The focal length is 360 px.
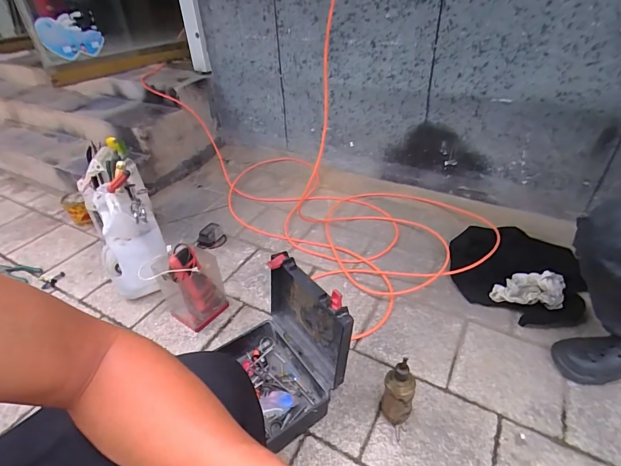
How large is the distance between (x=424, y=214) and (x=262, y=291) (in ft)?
2.42

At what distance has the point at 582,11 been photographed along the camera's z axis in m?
1.01

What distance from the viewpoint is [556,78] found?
1.13 meters

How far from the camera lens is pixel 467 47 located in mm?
1197

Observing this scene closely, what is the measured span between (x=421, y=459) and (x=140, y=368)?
27.08 inches

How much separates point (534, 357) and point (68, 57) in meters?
1.99

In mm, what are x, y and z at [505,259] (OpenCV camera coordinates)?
(606, 82, 1103)

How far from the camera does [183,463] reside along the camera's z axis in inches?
11.29

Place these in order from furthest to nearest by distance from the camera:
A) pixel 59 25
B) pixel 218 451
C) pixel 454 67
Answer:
pixel 59 25 > pixel 454 67 > pixel 218 451

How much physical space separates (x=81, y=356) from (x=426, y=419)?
2.524 ft

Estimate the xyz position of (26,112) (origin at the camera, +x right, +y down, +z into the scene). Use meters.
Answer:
(-1.474, -0.627, 1.849)

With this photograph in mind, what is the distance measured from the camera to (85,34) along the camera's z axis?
1.49 meters

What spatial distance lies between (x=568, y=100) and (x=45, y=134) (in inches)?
91.09

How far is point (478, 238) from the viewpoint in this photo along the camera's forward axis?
1.18 m

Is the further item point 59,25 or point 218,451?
point 59,25

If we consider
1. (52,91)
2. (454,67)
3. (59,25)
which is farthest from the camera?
(52,91)

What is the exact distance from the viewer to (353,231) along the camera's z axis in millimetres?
1404

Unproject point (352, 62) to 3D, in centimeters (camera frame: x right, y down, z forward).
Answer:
(17.2, -69.2, 144.6)

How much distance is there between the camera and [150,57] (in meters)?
1.66

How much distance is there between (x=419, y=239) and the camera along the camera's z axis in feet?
4.37

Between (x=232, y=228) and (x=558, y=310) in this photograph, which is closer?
(x=558, y=310)

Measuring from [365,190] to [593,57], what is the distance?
2.934 ft

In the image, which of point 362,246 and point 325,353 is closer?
point 325,353
